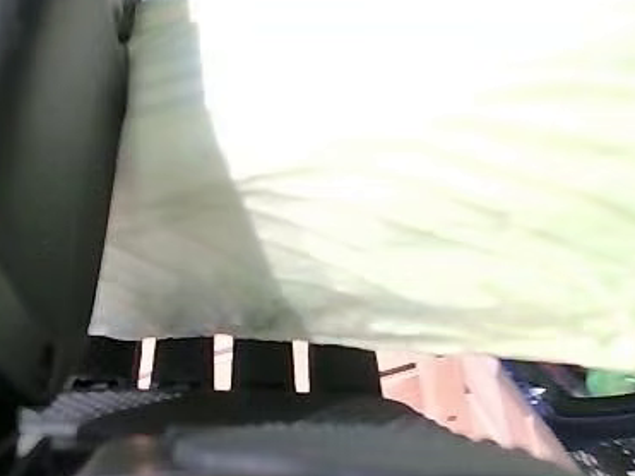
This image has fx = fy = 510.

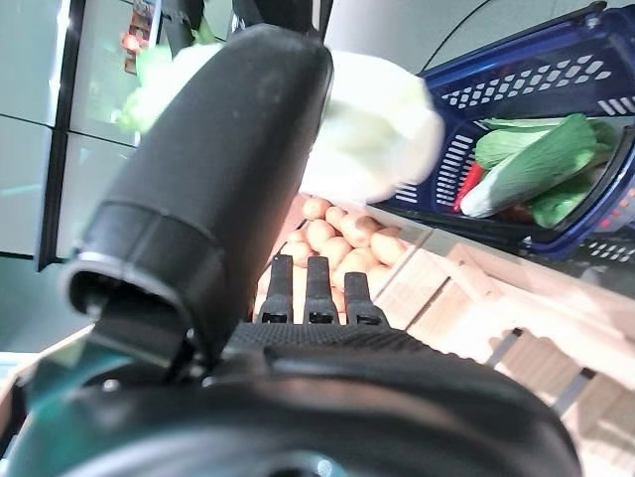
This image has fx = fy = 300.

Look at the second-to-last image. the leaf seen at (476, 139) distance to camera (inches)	3.3
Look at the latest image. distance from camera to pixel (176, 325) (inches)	2.2
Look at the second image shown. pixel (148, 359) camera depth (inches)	2.1
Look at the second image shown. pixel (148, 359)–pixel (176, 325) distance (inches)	0.3
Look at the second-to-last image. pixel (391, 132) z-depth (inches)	3.3
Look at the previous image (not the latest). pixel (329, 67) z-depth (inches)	3.3
